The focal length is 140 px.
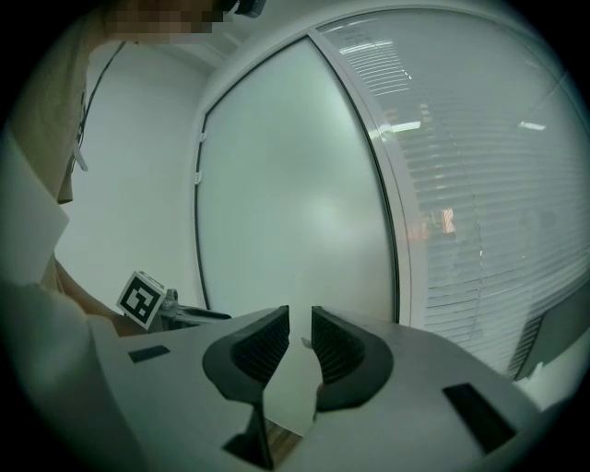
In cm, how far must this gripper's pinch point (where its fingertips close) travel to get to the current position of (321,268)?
25.4

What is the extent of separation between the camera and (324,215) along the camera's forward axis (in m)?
0.341

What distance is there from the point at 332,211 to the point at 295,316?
327 millimetres

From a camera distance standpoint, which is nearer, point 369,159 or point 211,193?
point 369,159

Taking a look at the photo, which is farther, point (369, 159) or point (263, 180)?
point (263, 180)

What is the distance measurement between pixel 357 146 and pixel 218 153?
2.189ft

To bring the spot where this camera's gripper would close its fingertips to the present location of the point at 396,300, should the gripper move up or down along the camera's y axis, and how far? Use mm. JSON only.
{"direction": "down", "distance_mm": 86}

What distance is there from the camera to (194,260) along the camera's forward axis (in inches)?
25.89

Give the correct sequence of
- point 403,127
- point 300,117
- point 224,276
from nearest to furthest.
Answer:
point 403,127 → point 300,117 → point 224,276

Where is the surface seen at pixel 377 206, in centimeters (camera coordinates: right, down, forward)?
(17.3, -6.9, 27.7)

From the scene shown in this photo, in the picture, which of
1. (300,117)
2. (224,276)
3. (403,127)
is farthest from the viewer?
(224,276)

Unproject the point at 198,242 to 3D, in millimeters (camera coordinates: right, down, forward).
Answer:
(-553, 29, 678)

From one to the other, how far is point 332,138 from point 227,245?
0.541 meters

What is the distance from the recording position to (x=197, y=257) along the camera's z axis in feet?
2.192

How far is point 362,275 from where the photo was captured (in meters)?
0.297

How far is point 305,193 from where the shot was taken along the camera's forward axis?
0.365 metres

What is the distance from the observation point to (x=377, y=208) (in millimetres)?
277

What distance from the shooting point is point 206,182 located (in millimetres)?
659

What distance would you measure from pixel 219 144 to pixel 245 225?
1.694 feet

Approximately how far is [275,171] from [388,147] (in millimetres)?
321

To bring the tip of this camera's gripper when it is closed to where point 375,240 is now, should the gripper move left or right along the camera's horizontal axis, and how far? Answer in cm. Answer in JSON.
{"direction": "right", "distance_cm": 17.6}

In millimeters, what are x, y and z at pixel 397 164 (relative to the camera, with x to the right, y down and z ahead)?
(209, -154, 236)

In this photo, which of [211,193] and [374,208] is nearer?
[374,208]

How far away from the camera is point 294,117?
1.226ft

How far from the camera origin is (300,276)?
382 millimetres

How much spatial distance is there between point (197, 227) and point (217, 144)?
18.67 inches

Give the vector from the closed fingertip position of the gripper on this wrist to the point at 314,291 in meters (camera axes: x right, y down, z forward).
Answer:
(0.052, 0.093, 0.254)
